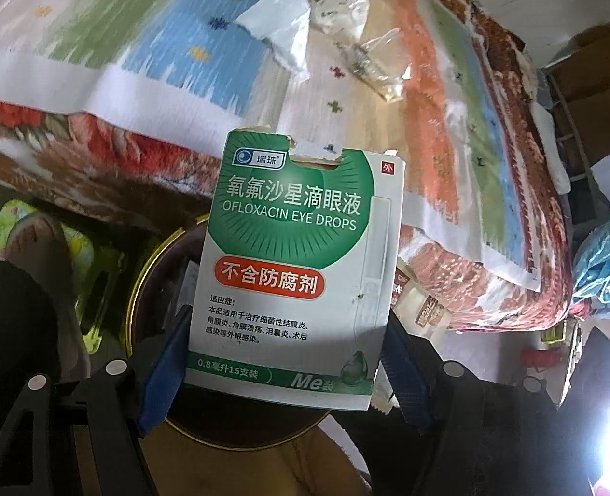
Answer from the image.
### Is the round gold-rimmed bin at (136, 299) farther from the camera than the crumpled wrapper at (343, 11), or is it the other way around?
The crumpled wrapper lies farther out.

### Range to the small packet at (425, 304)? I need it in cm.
The depth is 17.5 centimetres.

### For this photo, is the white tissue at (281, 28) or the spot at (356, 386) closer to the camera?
It's the spot at (356, 386).

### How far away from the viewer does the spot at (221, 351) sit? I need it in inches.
I'd estimate 3.8 inches.

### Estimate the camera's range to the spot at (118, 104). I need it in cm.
Somewhere near 17.4 centimetres.

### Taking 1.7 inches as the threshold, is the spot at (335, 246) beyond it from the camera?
yes

